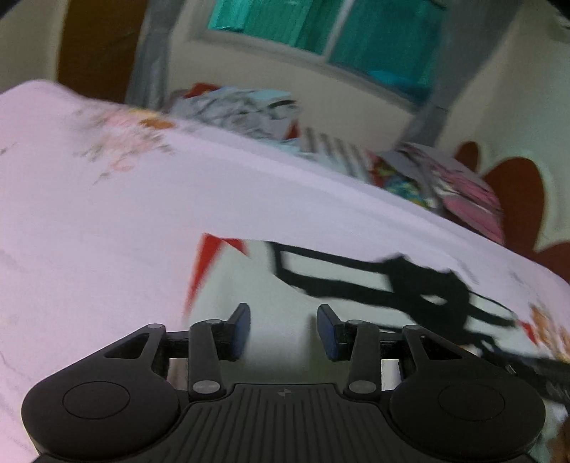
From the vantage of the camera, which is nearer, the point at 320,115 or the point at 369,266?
the point at 369,266

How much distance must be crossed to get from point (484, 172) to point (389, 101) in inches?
30.49

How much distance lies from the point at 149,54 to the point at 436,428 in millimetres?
1809

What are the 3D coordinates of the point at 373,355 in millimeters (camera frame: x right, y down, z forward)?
(28, 35, 77)

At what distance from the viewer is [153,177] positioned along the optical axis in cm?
24.7

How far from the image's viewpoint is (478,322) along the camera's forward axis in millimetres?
254

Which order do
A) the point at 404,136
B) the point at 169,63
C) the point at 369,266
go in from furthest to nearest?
1. the point at 404,136
2. the point at 169,63
3. the point at 369,266

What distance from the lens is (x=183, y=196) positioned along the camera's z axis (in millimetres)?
243

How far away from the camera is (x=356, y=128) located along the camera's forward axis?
1.579m

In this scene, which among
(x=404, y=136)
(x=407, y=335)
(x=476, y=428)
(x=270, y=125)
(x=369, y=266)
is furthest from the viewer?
(x=404, y=136)

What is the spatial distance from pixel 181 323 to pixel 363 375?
0.122 m

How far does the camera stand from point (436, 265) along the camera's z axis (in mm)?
309

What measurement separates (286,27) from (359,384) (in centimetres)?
183.6

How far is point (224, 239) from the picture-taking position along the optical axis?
204mm

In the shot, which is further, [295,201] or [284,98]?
[284,98]

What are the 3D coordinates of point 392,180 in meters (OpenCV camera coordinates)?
(0.502, -0.310, 1.158)

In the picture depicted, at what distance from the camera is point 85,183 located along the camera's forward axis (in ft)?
0.670

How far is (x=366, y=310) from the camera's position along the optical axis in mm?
212

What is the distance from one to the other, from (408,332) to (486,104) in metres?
2.186

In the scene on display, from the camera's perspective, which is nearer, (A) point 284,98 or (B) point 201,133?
(B) point 201,133

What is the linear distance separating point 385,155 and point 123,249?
4.379ft

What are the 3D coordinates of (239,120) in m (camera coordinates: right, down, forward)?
(-0.196, -0.534, 1.033)

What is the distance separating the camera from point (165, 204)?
0.745 feet
